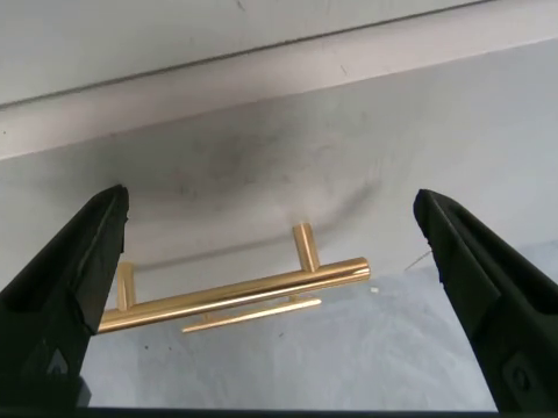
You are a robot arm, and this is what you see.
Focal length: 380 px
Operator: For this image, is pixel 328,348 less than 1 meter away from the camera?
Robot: yes
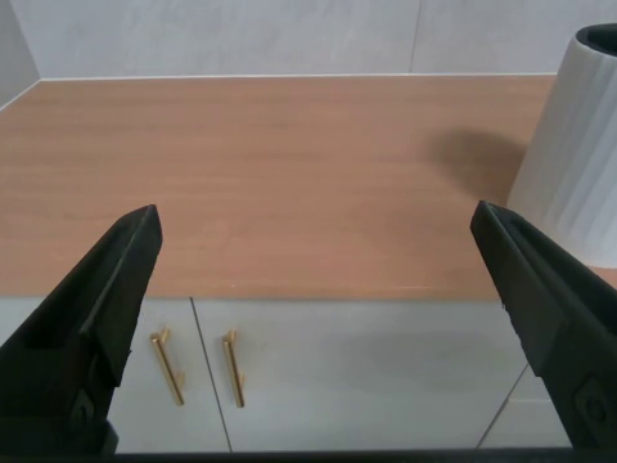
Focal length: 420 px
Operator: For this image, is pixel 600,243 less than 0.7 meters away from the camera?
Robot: yes
